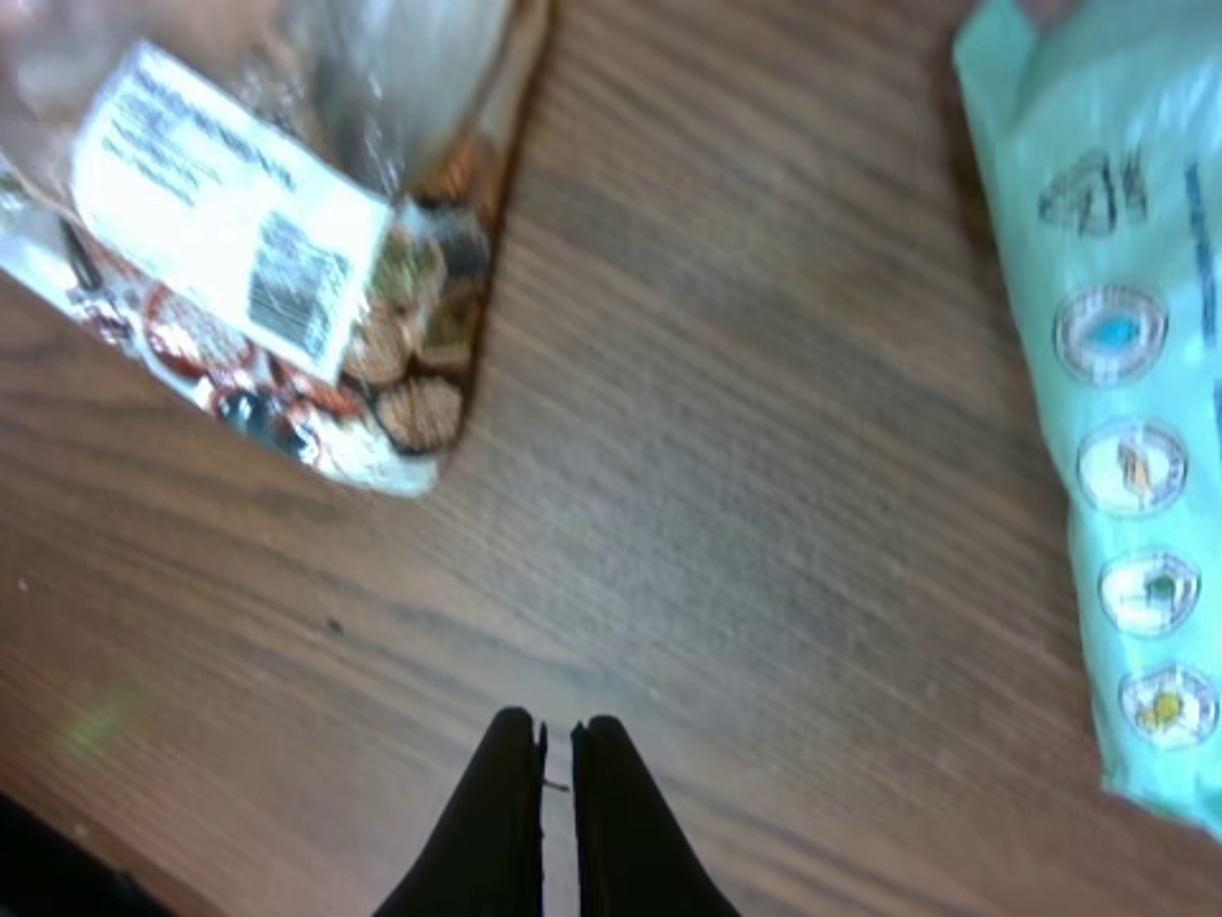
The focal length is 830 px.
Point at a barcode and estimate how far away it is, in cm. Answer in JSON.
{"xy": [301, 271], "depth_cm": 13.2}
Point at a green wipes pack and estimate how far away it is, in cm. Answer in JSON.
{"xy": [1190, 123], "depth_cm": 9.6}
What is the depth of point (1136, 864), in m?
0.156
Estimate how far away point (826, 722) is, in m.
0.168
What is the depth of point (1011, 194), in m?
0.107
